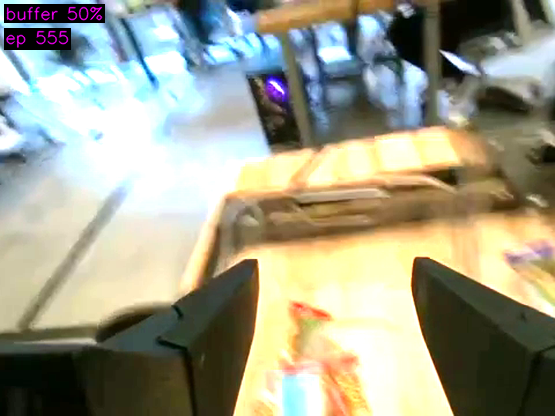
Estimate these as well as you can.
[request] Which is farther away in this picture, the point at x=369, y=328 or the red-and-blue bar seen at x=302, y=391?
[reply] The point at x=369, y=328.
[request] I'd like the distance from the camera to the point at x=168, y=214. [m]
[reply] Roughly 2.10 m.
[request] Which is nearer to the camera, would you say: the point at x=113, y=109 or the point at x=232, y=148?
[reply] The point at x=232, y=148.
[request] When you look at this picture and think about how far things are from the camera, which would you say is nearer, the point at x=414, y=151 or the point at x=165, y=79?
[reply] The point at x=414, y=151.
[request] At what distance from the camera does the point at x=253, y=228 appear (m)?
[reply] Roughly 0.41 m.
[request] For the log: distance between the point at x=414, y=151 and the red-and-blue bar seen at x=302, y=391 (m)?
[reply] Roughly 0.33 m.
